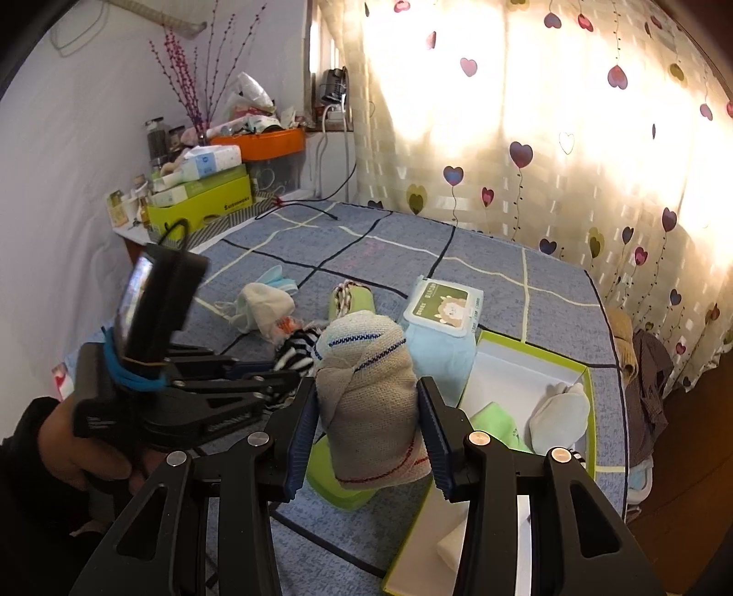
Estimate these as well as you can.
Q1. What is the depth value of the green cloth at pixel <492, 419>?
A1. Depth: 9.4 inches.

Q2. need distance the beige cloth at pixel <365, 377> to the green cloth at pixel <492, 419>
A2. Approximately 7.8 inches.

Q3. What's the actual width across the beige cloth at pixel <365, 377>?
A3. I'd estimate 1.6 inches.

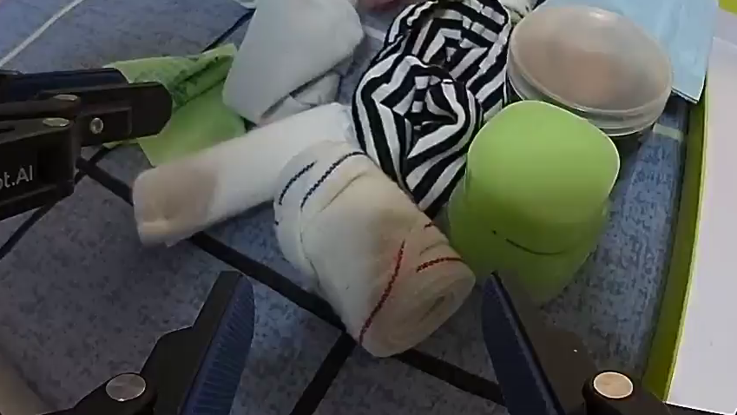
Q4. What is the depth value of the stitched roll at pixel <391, 276>?
A4. Depth: 6.3 inches.

Q5. need distance the stitched roll at pixel <391, 276> to the striped cloth at pixel <435, 81>
A5. Approximately 3.9 inches.

Q6. What's the actual width across the stitched roll at pixel <391, 276>?
A6. I'd estimate 1.7 inches.

